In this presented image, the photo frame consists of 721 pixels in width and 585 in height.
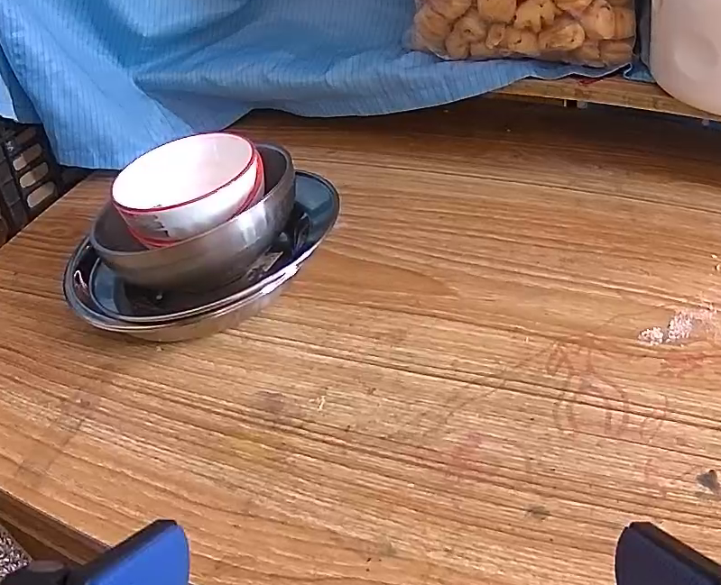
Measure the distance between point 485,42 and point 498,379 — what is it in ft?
0.845

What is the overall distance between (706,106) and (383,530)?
31.2cm

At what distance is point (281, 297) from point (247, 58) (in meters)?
0.255

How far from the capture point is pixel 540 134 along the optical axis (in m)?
0.509

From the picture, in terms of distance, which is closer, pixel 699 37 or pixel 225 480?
pixel 225 480

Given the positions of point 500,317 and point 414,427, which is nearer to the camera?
point 414,427

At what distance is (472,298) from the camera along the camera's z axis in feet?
1.179

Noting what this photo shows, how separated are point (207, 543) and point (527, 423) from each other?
148 millimetres

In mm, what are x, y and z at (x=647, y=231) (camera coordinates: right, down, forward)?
(177, -41, 388)

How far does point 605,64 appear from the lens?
42.1cm

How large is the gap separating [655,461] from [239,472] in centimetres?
18.1

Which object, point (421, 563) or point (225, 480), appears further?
point (225, 480)

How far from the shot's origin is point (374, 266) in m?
0.395

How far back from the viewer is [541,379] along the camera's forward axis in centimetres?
30.4

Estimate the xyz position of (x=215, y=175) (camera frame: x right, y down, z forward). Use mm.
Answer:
(-81, -66, 362)

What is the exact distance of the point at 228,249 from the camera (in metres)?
0.336

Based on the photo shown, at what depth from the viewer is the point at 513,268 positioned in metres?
0.376

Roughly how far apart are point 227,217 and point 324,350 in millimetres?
89

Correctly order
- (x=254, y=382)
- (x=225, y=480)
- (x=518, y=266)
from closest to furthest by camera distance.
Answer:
(x=225, y=480), (x=254, y=382), (x=518, y=266)

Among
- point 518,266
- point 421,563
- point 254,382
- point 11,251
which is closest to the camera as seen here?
point 421,563

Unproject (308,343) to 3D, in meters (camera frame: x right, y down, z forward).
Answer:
(-0.027, 0.027, 0.349)

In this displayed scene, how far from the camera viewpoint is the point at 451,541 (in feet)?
0.801

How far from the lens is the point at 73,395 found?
343mm
